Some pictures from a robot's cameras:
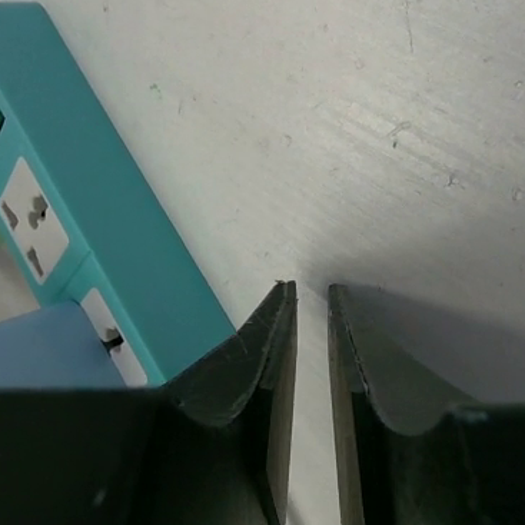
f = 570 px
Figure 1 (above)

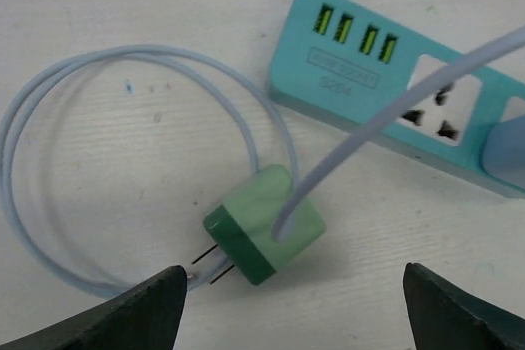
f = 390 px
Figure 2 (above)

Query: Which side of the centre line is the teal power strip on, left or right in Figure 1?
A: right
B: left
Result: B: left
